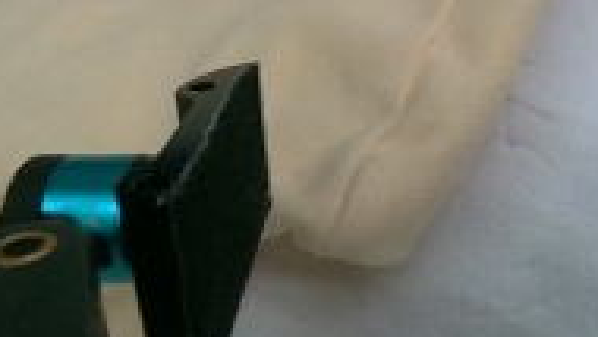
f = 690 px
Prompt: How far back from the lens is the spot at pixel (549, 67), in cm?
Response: 14.5

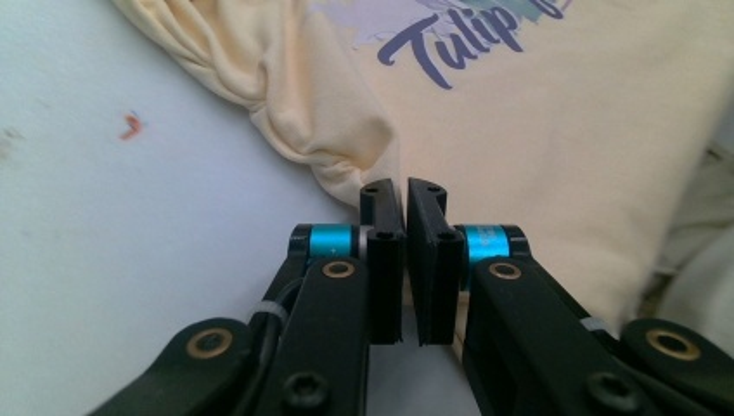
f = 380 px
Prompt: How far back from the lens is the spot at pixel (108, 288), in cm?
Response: 10.3

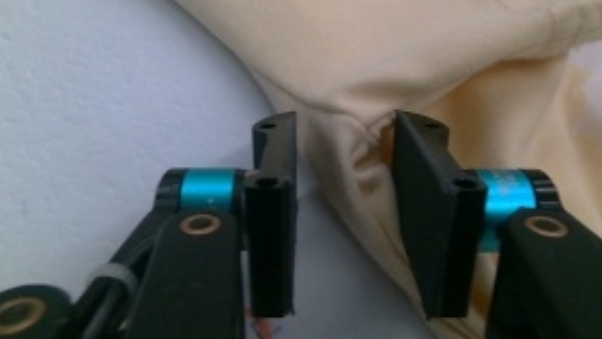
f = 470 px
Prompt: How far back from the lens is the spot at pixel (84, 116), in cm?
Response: 11.7

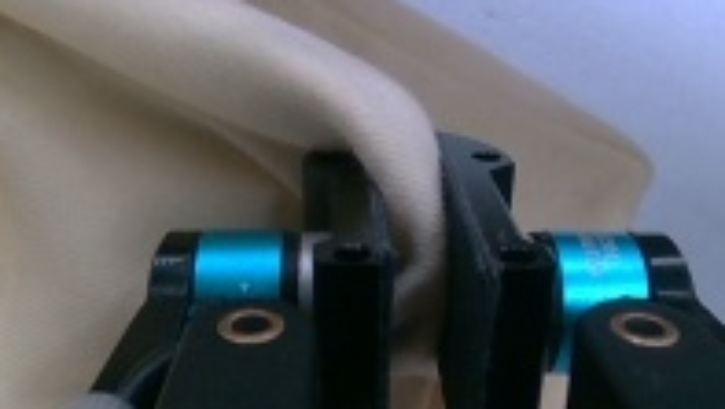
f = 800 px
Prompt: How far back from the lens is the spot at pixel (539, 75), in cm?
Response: 19.8

